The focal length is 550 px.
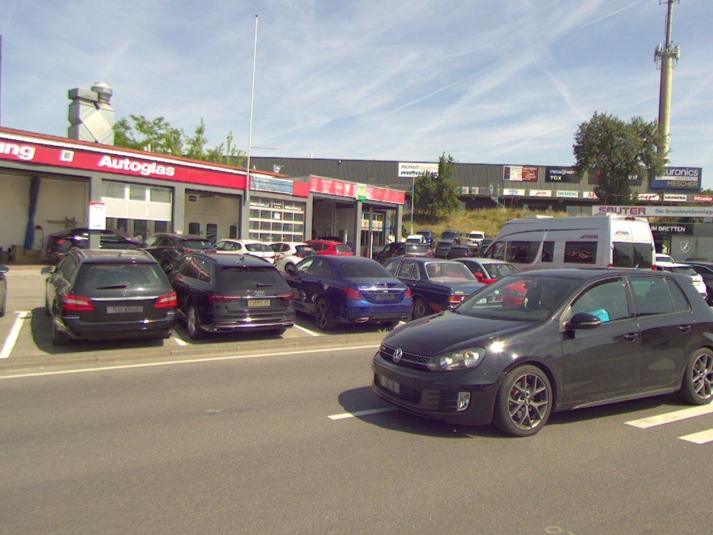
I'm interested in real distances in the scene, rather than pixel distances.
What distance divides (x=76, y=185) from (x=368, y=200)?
63.8 ft

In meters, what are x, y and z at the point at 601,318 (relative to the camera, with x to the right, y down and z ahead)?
(2.39, 0.48, 5.35)

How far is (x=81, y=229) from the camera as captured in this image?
23.4 m

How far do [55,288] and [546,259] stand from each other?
40.9 ft

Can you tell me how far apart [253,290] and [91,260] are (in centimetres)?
256

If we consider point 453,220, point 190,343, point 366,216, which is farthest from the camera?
point 453,220

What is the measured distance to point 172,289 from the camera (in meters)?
9.23

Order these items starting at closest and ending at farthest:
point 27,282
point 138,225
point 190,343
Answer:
point 190,343, point 27,282, point 138,225

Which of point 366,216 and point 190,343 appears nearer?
point 190,343

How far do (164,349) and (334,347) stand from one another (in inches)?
102

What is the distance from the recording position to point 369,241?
40358 mm

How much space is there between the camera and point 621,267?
14.6 metres

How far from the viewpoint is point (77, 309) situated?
837 centimetres

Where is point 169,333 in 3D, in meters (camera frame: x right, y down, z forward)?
(-3.33, 1.13, 9.99)

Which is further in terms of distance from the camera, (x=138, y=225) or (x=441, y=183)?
(x=441, y=183)

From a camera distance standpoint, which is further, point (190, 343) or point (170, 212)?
point (170, 212)

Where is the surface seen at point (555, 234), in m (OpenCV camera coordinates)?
(5.70, -0.91, 15.63)

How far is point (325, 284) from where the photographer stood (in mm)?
11100

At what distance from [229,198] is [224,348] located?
26.5 meters

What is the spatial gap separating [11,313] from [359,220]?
33568 millimetres

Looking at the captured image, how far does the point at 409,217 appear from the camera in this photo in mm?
66902

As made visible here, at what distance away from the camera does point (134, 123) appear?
4619 centimetres

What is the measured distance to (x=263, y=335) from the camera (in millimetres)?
9662
